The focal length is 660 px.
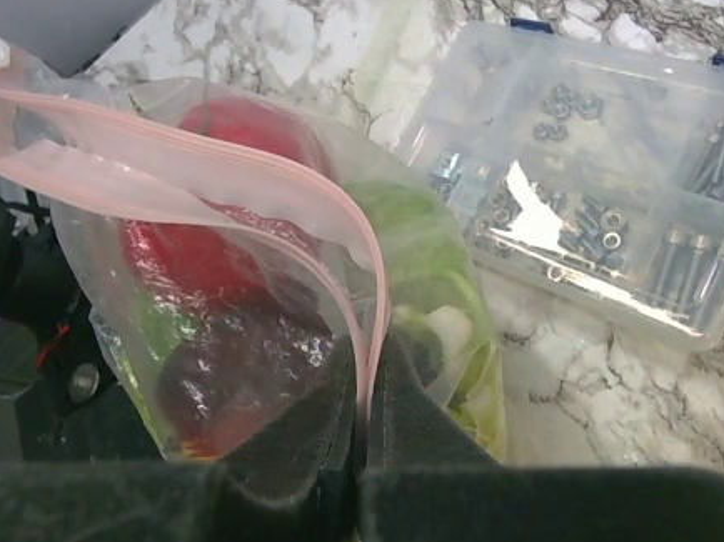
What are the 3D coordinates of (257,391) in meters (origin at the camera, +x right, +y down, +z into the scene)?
(-0.027, 0.032, 0.176)

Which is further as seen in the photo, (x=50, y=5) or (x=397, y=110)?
(x=50, y=5)

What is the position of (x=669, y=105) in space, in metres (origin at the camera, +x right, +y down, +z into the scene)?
(0.171, -0.092, 0.352)

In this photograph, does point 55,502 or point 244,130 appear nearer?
point 55,502

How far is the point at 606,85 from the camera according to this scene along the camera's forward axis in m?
0.378

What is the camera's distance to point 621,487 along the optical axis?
1.29 inches

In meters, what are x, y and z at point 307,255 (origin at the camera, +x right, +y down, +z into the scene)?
(-0.012, -0.003, 0.144)

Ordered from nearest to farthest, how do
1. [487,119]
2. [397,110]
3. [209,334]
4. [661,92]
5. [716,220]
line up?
[209,334], [716,220], [661,92], [487,119], [397,110]

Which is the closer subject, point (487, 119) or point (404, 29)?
point (487, 119)

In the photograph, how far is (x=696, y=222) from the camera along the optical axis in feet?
1.047

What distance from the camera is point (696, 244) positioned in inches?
12.46

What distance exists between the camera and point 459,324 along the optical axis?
0.166 meters

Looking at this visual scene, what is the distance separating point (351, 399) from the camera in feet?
0.346

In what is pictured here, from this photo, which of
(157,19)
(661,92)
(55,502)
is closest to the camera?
(55,502)

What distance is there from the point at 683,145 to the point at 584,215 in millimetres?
63

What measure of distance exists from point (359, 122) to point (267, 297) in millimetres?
310

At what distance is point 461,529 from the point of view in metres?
0.032

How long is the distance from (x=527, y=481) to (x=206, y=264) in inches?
6.24

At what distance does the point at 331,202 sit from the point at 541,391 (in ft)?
0.798

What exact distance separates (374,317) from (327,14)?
446 millimetres

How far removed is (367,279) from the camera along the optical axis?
0.138 meters

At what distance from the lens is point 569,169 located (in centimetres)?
37.3
